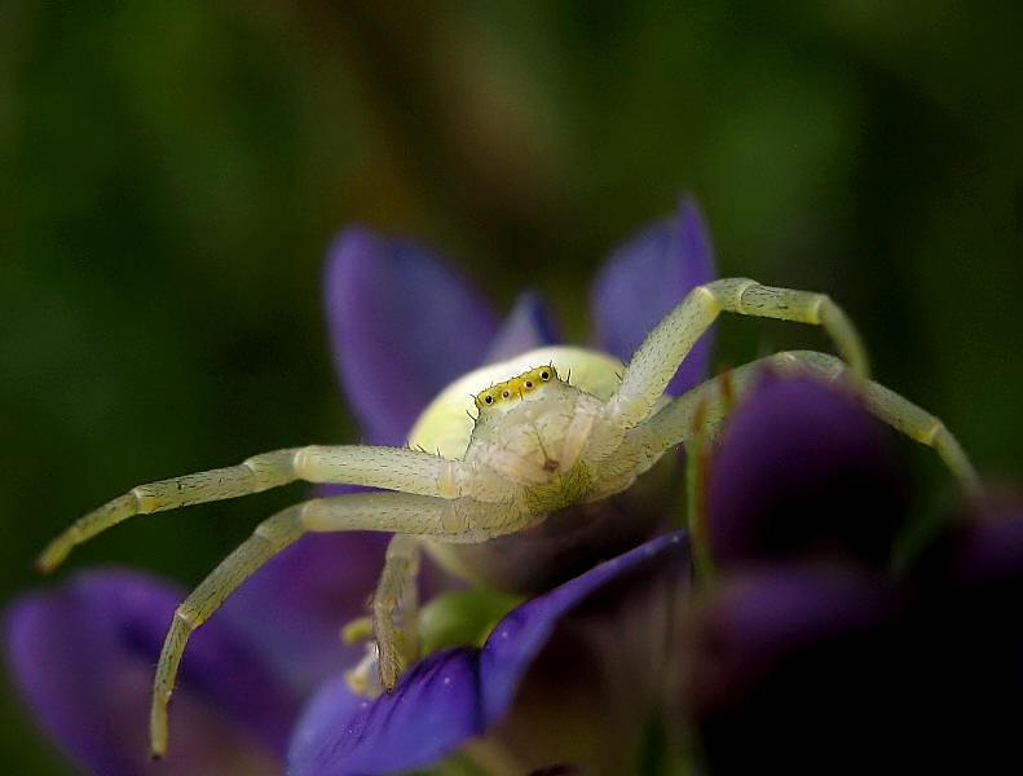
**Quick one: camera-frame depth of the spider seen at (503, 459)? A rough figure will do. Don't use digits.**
Five centimetres

